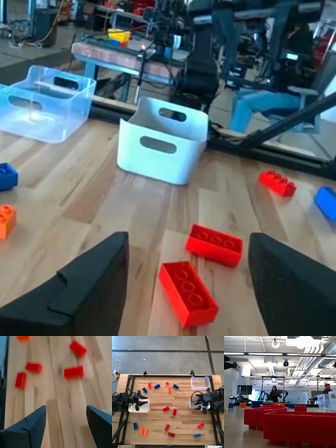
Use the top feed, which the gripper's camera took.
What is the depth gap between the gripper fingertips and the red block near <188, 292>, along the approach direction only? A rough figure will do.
16 cm forward.
